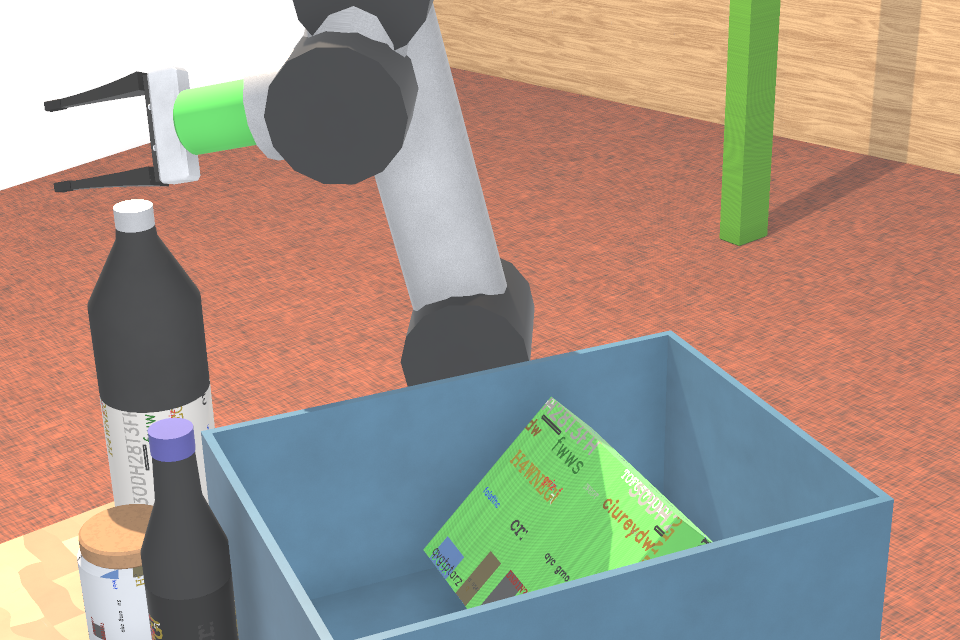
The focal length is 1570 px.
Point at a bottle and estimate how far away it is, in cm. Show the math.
Pixel: (184, 546)
Endpoints: (145, 535), (220, 527)
Size in the image = sqrt((220 - 145)^2 + (535 - 527)^2) = 75 px
Physical size ≈ 5.0 cm
Depth = focal length * physical size / size in the image = 1570 * 5.0 / 75 = 104.7 cm
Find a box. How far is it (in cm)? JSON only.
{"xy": [555, 515], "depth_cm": 116.4}
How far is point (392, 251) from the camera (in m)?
3.675
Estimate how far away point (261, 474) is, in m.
1.194
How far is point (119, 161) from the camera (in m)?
4.321
